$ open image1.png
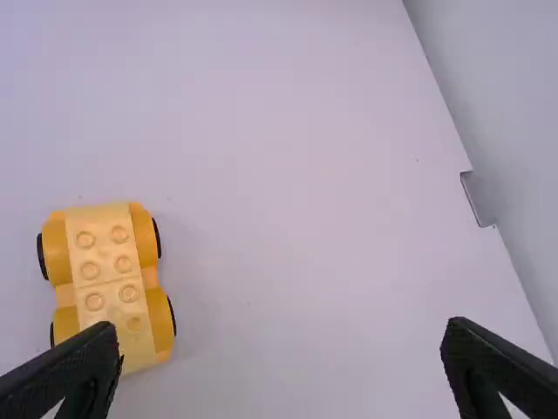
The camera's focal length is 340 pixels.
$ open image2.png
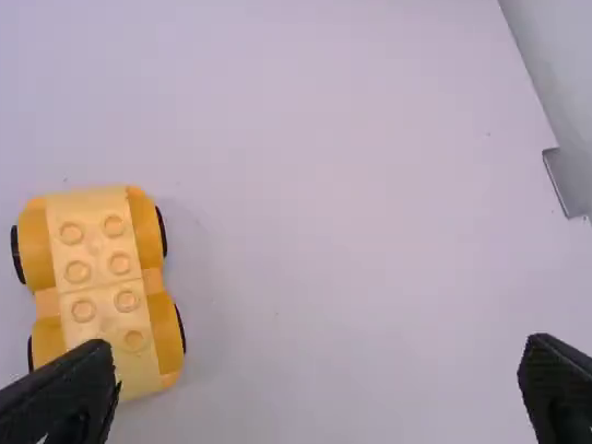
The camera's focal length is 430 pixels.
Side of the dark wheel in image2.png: left.
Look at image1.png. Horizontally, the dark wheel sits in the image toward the left.
